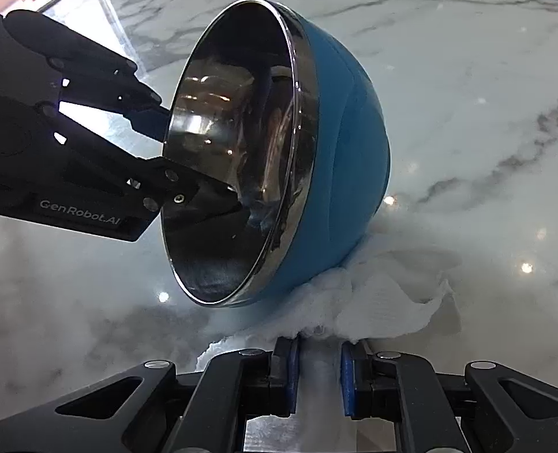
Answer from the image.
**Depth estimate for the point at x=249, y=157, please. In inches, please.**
The camera is 7.6 in from the point at x=249, y=157.

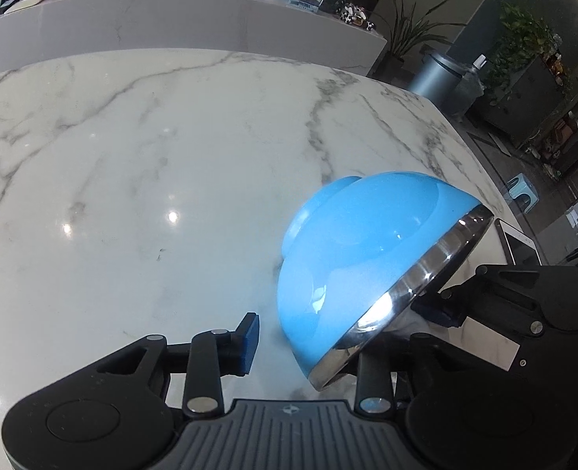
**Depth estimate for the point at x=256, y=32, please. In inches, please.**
The camera is 43.1 in from the point at x=256, y=32.

